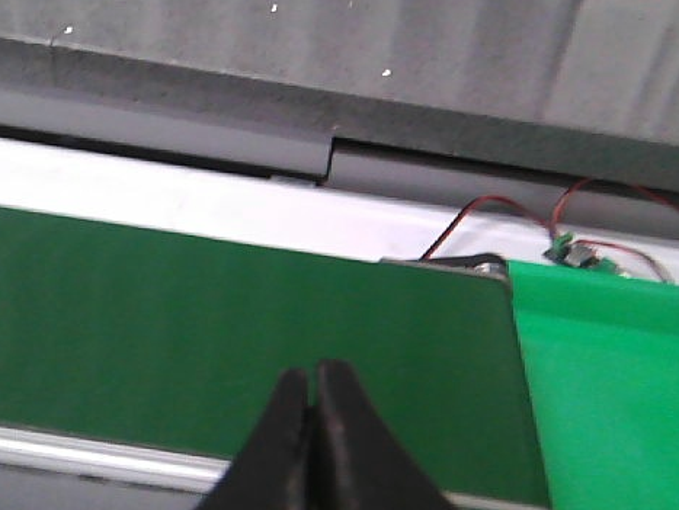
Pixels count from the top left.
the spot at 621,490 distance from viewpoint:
382 mm
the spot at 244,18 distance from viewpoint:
589 mm
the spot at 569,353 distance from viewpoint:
460 mm
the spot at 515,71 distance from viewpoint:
572 mm
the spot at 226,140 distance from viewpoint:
549 mm
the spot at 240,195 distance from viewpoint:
546 mm
